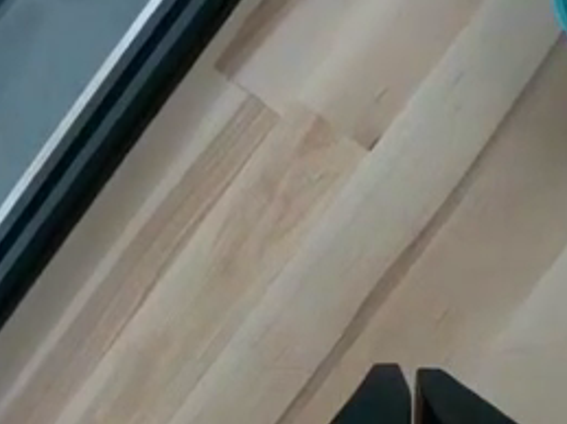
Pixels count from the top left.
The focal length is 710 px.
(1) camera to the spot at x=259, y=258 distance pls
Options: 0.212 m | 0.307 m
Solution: 0.307 m
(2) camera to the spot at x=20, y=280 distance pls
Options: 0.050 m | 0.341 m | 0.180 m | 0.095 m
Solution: 0.341 m
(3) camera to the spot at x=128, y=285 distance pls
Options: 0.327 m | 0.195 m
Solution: 0.327 m
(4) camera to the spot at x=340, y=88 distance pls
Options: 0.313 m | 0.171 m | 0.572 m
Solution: 0.313 m
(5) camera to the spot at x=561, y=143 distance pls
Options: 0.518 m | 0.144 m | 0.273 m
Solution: 0.273 m
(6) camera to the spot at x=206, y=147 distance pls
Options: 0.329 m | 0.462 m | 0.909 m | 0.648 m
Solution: 0.329 m
